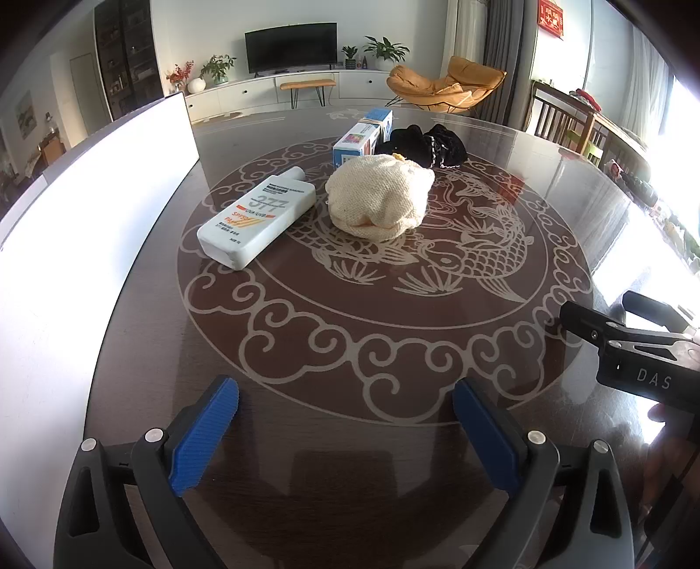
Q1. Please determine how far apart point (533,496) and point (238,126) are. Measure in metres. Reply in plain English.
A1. The actual distance between point (533,496) and point (238,126) is close to 0.530 m.

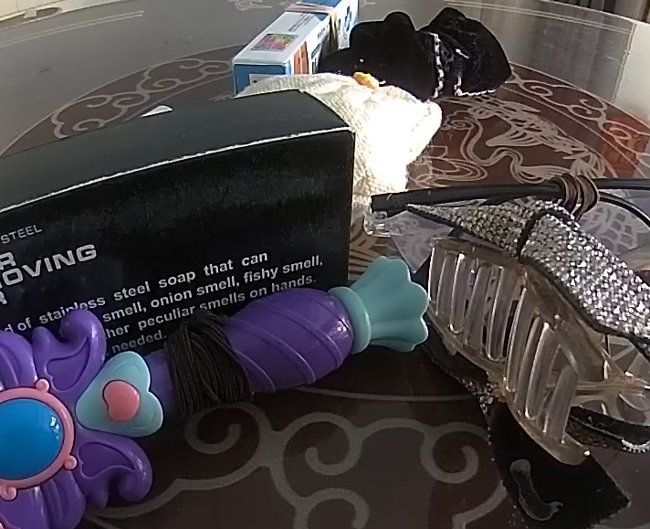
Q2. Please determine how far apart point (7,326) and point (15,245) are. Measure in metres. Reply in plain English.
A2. The actual distance between point (7,326) and point (15,245) is close to 0.021 m.

